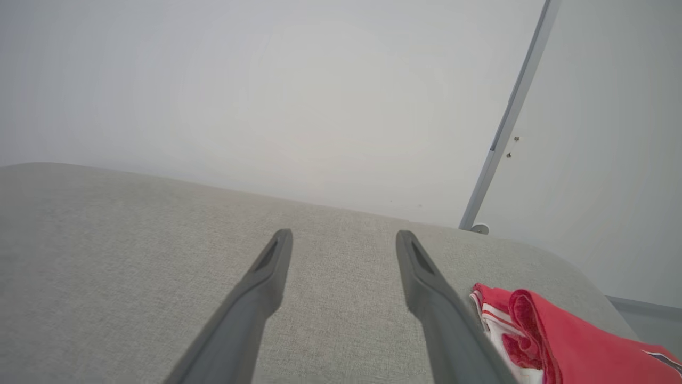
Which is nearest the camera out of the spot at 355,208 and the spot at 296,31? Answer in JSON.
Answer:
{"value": "spot at 296,31"}
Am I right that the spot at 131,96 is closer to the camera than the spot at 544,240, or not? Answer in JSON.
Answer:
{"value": true}
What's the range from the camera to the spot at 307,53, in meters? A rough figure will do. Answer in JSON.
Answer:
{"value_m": 0.48}
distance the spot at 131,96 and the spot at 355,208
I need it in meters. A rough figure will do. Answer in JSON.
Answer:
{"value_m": 0.53}
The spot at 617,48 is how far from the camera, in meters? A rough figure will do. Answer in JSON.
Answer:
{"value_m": 0.47}
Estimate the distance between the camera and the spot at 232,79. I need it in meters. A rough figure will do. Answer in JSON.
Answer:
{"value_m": 0.51}
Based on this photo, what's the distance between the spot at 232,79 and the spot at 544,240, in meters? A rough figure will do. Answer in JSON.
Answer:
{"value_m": 0.81}
